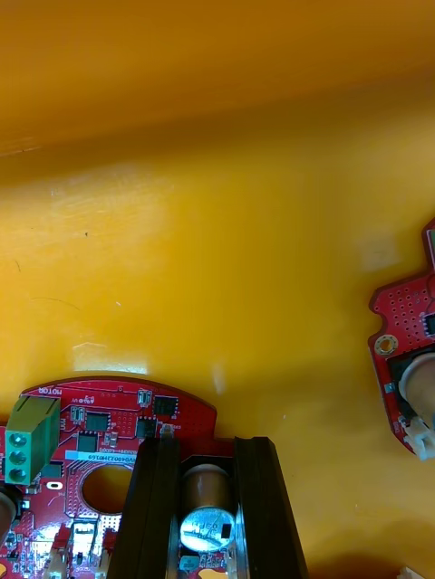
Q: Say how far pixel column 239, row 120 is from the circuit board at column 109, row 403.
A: 7.9 cm.
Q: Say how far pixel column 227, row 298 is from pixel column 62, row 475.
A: 7.5 cm.
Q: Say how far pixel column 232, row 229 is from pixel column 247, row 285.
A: 1.5 cm.
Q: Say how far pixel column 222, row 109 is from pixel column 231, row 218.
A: 2.3 cm.
